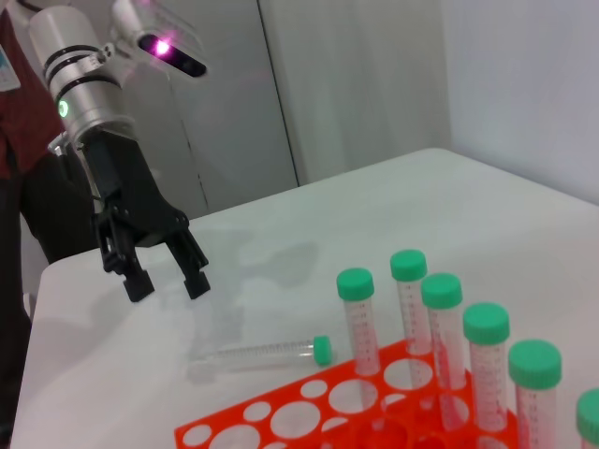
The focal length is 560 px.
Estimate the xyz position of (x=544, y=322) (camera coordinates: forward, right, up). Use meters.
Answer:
(0.464, 0.193, -0.077)

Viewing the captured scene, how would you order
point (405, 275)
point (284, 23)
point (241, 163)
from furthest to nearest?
point (241, 163) > point (284, 23) > point (405, 275)

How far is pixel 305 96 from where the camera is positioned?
189.2 centimetres

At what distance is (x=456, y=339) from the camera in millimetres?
303

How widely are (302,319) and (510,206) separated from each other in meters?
0.29

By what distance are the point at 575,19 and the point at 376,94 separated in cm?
87.9

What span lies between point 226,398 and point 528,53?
1.652 feet

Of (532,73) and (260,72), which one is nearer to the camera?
(532,73)

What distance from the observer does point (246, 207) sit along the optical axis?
807 mm

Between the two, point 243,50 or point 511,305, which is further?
point 243,50

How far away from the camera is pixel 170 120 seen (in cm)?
203.9

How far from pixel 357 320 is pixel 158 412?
217 millimetres

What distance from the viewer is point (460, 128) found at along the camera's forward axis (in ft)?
2.70

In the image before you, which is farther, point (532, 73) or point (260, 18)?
point (260, 18)

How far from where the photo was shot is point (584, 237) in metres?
0.57

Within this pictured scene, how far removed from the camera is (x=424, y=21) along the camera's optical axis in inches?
45.95

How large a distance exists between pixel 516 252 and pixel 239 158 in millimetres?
1695

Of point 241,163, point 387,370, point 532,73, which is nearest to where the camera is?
point 387,370

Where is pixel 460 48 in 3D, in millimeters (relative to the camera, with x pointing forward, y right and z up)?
(764, 207, 240)

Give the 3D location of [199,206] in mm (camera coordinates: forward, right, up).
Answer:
(2179, -409, 80)

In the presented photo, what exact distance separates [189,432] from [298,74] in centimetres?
165.7

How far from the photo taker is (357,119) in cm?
159.1

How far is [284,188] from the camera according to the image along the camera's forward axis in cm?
228.0
